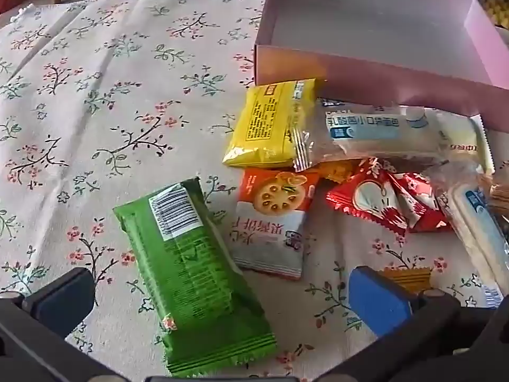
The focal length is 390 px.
Checking the pink box at column 384, row 40 against the yellow packet at column 261, row 142, the farther from the camera turns out to be the pink box.
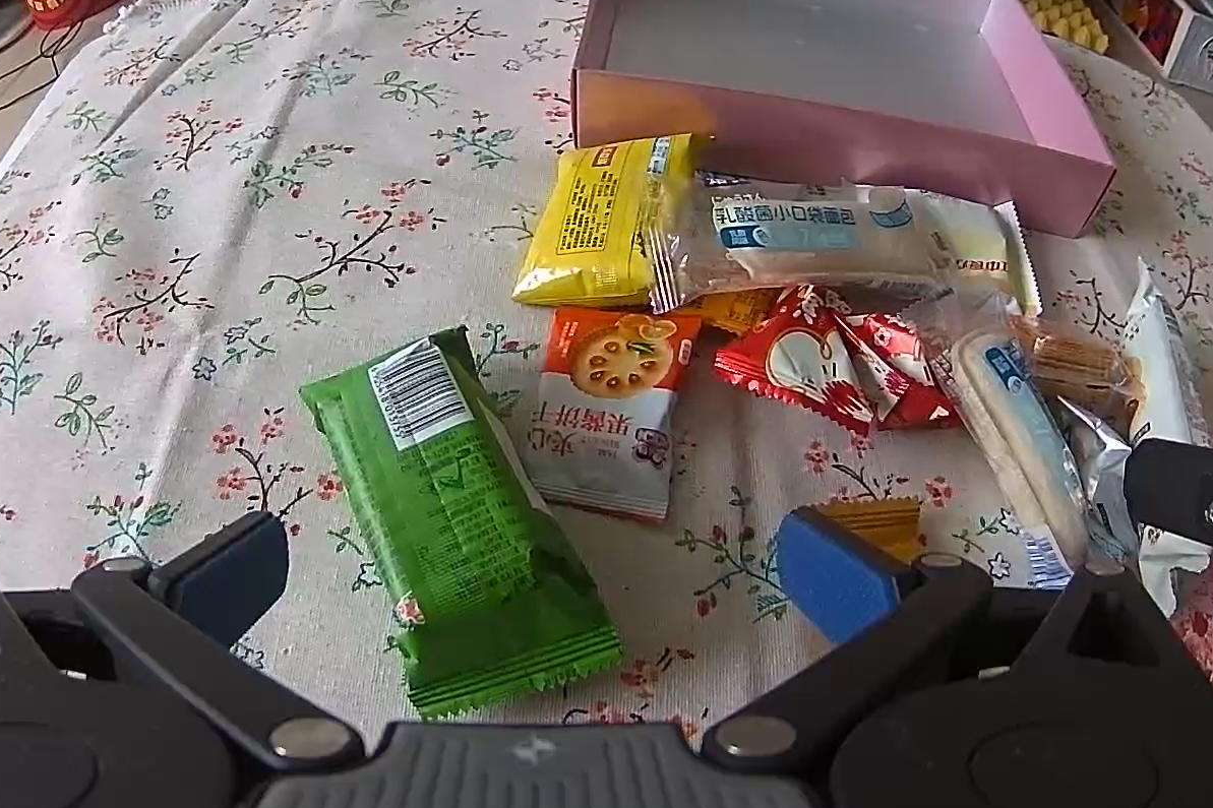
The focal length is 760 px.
Checking the yellow packet at column 586, row 253 against the floral cloth at column 252, row 193, the farther from the camera turns out to be the floral cloth.
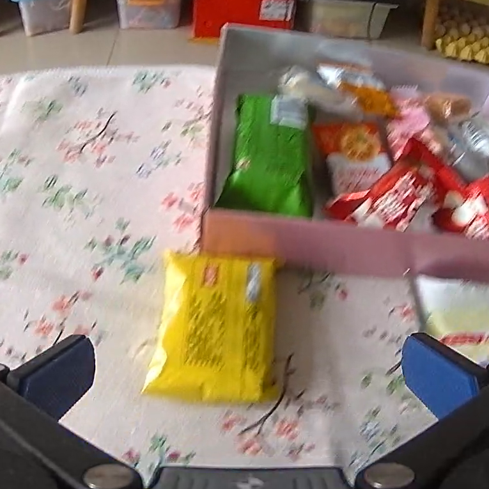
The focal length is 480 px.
Checking the pink box at column 253, row 57 against the yellow snack bag at column 214, row 351, the farther from the camera turns out to be the pink box.
